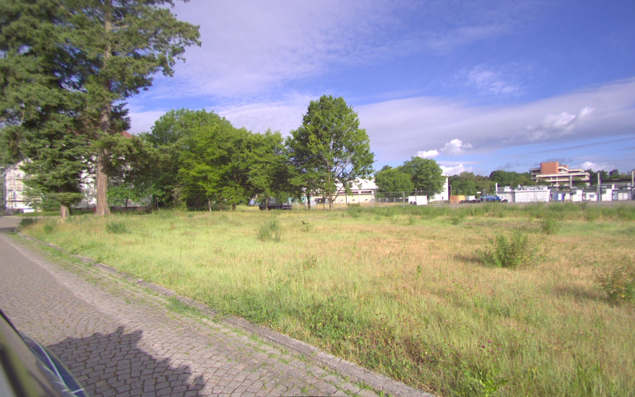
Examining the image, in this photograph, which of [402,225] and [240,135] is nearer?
[402,225]

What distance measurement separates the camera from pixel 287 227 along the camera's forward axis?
697 inches

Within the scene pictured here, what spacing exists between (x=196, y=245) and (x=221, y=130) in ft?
111

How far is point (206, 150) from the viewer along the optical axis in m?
41.3

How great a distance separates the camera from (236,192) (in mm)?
41120

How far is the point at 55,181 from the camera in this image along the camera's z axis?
2574 centimetres

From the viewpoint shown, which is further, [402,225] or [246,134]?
[246,134]

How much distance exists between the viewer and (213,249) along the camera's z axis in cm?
932

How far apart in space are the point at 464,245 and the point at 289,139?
86.9ft

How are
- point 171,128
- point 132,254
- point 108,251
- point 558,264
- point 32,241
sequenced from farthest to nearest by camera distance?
point 171,128 > point 32,241 > point 108,251 > point 132,254 > point 558,264

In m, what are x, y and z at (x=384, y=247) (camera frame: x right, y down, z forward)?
(2.24, 1.52, 10.32)

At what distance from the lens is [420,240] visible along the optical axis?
11.3 meters

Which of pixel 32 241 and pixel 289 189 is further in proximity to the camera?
pixel 289 189

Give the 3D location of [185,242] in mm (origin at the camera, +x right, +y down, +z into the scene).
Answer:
(-4429, 1517, 11524)

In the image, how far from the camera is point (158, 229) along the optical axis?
17.4 meters

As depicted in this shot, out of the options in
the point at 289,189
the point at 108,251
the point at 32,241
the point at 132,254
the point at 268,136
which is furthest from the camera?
the point at 268,136

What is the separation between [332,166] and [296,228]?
51.0 ft

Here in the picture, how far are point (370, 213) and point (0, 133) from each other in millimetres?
28549

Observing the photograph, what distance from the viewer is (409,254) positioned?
340 inches

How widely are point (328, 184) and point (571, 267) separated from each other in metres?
24.3

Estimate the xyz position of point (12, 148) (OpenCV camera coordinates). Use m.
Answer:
(-22.50, -3.60, 24.72)

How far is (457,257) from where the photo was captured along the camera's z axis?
26.7 feet

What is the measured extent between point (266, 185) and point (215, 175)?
623cm
